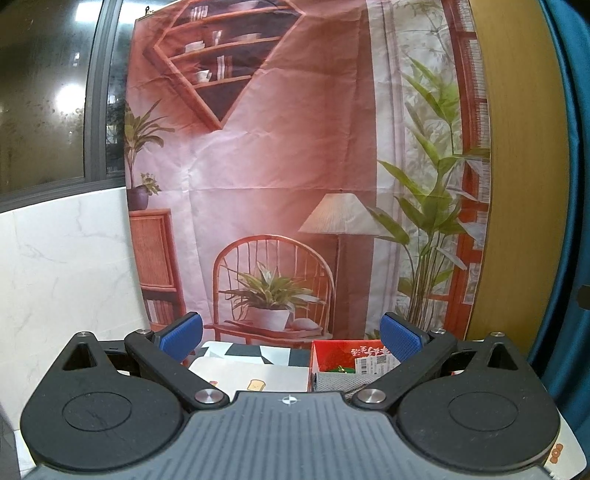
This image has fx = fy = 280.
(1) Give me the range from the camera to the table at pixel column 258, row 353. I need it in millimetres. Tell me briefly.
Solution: Approximately 745 millimeters.
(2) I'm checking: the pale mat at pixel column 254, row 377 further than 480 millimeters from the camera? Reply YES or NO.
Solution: YES
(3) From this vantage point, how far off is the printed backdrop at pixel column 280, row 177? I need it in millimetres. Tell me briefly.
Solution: Around 831 millimeters.
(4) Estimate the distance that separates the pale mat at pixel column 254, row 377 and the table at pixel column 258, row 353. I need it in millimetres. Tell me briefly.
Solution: That's roughly 117 millimeters.
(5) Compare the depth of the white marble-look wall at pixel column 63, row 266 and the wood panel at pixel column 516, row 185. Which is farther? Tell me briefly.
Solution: The more distant is the white marble-look wall.
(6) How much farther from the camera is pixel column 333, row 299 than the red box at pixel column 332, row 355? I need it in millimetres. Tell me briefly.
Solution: Close to 269 millimeters.
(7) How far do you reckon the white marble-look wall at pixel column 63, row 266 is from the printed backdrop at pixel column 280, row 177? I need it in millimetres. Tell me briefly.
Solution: My estimate is 1004 millimeters.
